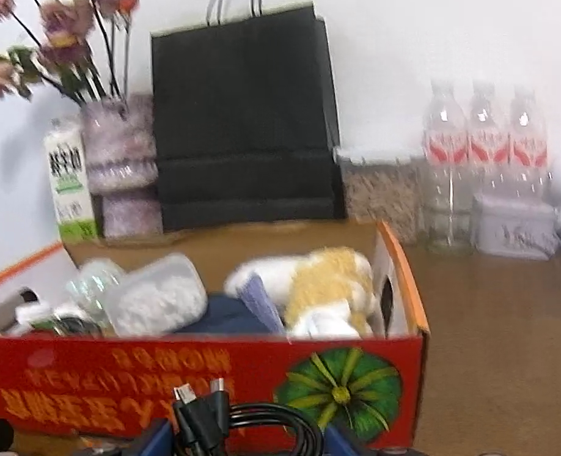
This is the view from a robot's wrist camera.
In terms of distance from the camera, by what margin does pixel <517, 127> exceed pixel <205, 271>?
1. 0.337 m
2. 0.153 m
2

Which is further into the scene, pixel <465, 285> or pixel <261, 102>?
1. pixel <261, 102>
2. pixel <465, 285>
1

Is pixel <331, 133> nearer the camera than pixel <528, 392> is?
1. Yes
2. No
2

Compute the norm of the vector from pixel <517, 127> to pixel <465, 285>.
1. 0.170 m
2. 0.302 m
2

Depth reading at pixel <474, 64>?
1. 0.618 m
2. 0.315 m
1

What's the distance between pixel <528, 392> and pixel <261, 102>?
1. 0.483 m
2. 0.289 m
3. 1.343 m
4. 0.805 m
1

distance pixel <474, 64> and pixel <331, 133>
1. 0.258 m
2. 0.147 m
3. 0.453 m
1

